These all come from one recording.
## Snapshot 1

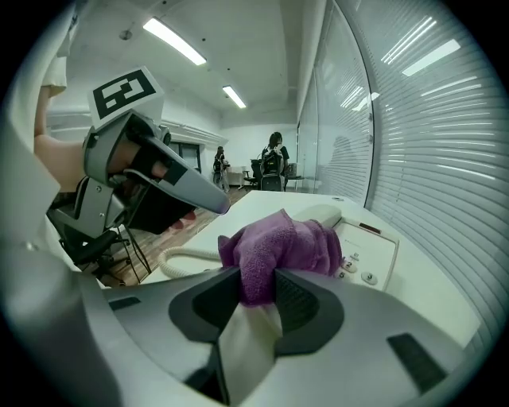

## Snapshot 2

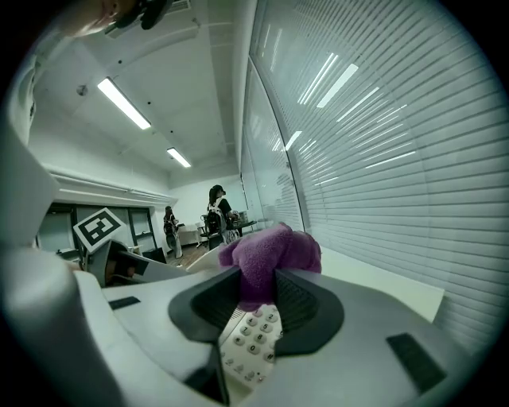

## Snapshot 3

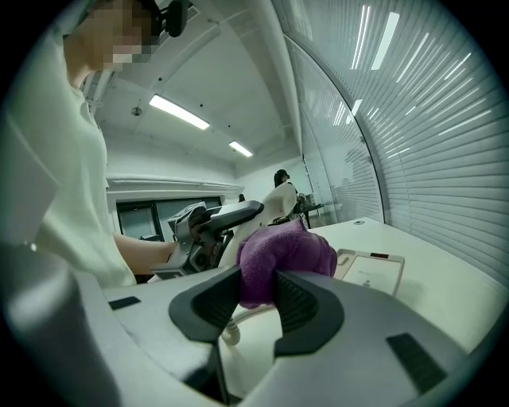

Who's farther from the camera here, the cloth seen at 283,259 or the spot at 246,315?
The spot at 246,315.

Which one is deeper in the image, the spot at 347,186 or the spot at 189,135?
The spot at 189,135.

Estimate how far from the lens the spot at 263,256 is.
9.6 centimeters.

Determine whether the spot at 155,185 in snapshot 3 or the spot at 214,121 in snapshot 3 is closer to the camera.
The spot at 155,185 in snapshot 3.

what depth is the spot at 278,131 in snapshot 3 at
404.1 centimeters.

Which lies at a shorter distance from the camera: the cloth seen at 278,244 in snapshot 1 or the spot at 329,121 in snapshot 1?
The cloth seen at 278,244 in snapshot 1.

